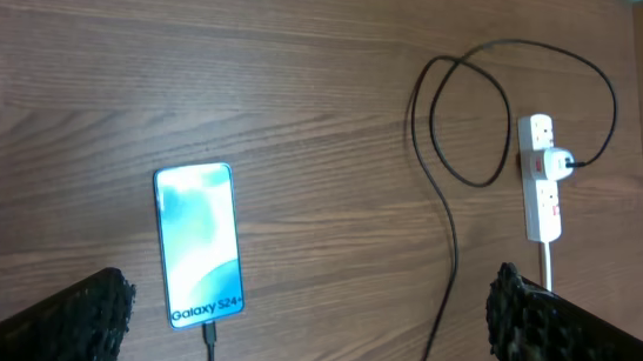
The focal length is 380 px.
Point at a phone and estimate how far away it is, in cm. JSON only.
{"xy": [192, 187], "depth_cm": 38.3}
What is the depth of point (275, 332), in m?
0.427
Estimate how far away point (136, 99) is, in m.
0.372
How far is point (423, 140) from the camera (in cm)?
53.7
